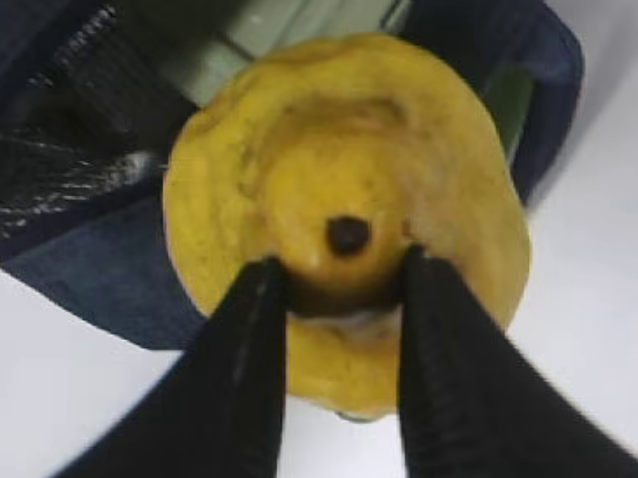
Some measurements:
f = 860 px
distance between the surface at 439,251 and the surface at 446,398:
4.0 centimeters
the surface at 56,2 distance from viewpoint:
24.4 centimeters
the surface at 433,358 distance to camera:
9.5 centimeters
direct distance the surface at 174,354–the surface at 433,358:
31.4 centimeters
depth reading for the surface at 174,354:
39.7 centimeters
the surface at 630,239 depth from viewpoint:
33.9 centimeters
